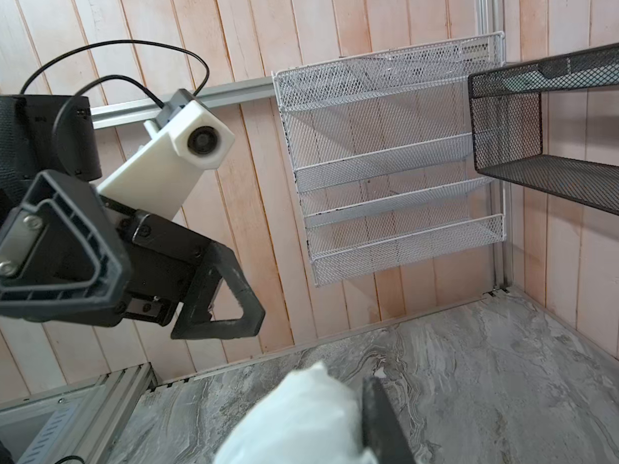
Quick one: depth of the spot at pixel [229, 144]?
approximately 208 millimetres

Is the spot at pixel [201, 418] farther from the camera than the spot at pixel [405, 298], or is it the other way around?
the spot at pixel [405, 298]

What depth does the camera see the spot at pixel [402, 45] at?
approximately 554 millimetres

